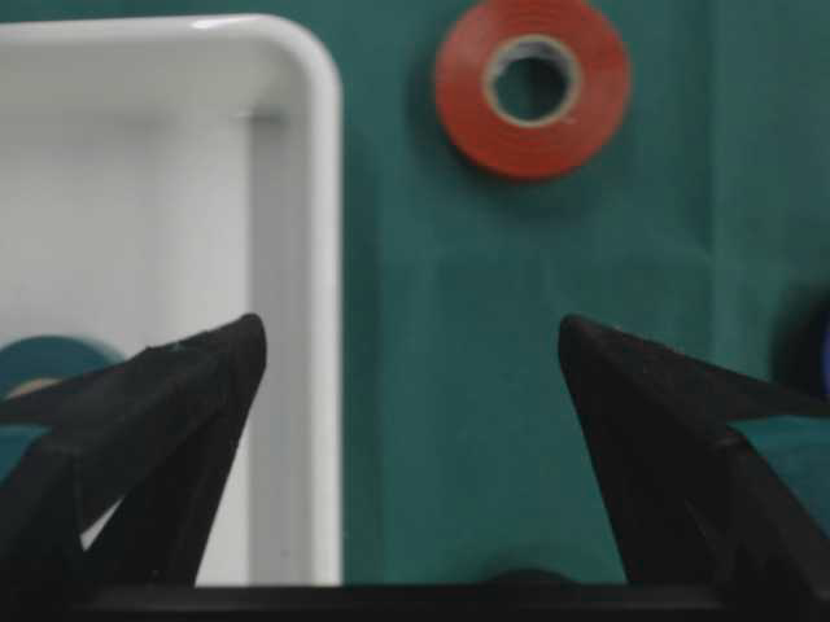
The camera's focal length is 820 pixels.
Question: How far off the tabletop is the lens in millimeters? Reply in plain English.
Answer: The camera is at 338 millimetres.

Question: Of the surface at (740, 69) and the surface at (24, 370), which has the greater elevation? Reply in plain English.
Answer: The surface at (24, 370) is higher.

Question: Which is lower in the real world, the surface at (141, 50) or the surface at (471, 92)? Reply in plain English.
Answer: The surface at (471, 92) is lower.

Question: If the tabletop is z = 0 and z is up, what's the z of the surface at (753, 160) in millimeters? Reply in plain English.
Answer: It's 0 millimetres up.

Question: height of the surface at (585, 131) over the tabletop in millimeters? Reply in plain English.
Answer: It's 19 millimetres up.

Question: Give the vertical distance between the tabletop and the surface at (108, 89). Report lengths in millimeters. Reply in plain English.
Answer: Its height is 16 millimetres.

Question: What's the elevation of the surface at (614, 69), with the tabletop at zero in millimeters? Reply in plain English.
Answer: Its height is 19 millimetres.

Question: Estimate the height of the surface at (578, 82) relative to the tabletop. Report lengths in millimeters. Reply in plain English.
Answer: Its height is 19 millimetres.

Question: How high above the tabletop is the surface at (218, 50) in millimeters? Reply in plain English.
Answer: It's 37 millimetres up.

